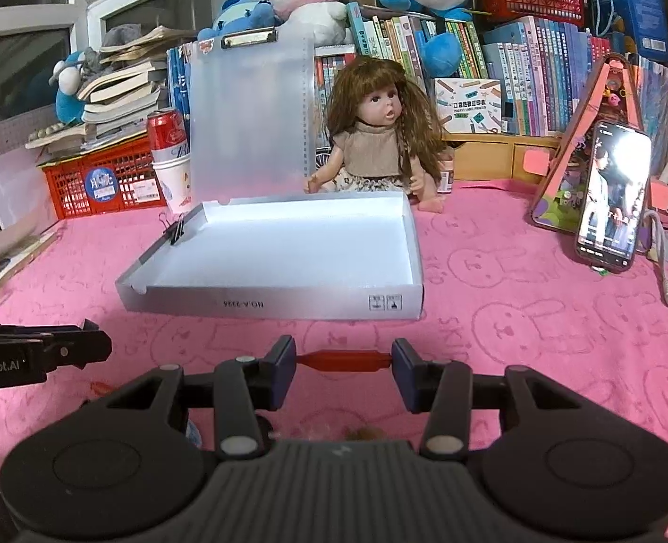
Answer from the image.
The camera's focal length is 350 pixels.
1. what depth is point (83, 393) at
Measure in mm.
Somewhere near 227 mm.
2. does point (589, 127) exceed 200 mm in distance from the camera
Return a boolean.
true
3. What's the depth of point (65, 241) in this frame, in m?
It's about 0.523 m away.
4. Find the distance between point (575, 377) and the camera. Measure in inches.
Looks like 8.2 in.
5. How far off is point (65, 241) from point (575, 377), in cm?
I get 76.8 cm.
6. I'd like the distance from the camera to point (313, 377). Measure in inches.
The camera is 9.6 in from point (313, 377).
